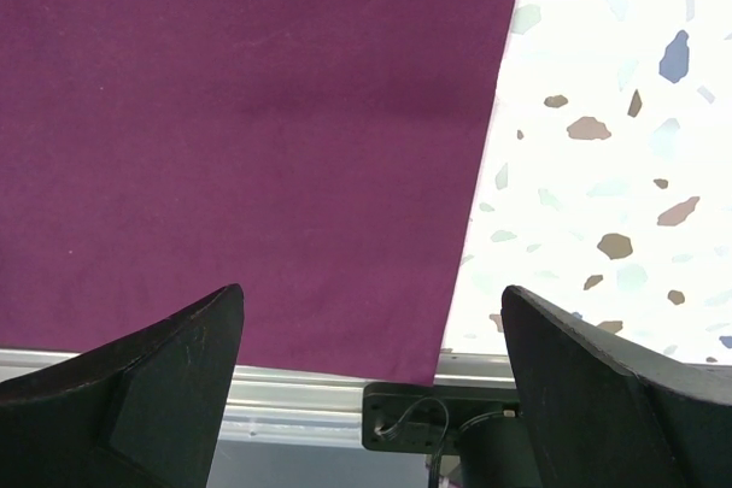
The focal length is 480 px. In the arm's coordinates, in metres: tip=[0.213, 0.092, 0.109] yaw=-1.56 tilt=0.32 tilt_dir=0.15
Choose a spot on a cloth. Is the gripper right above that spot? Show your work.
Cloth: at (258, 117)
Where the gripper would land: (383, 168)
Offset right in the image ≈ -0.059 m
Offset up in the image ≈ 0.025 m
Image right, in the arm's axes = (cos(yaw), sin(yaw)) = (cos(-1.56), sin(-1.56)) = (0.011, -1.000)
Image up, in the arm's axes = (-sin(yaw), cos(yaw)) = (1.000, 0.011)
Move = offset right × image right + offset up × image up = -0.059 × (0.011, -1.000) + 0.025 × (1.000, 0.011) = (0.024, 0.059) m
Target = tip + move = (0.213, 0.092) + (0.024, 0.059) = (0.237, 0.151) m
Distance to move = √(0.024² + 0.059²) = 0.064 m
Lined up (within 0.02 m)? 0.064 ≥ 0.02, so no
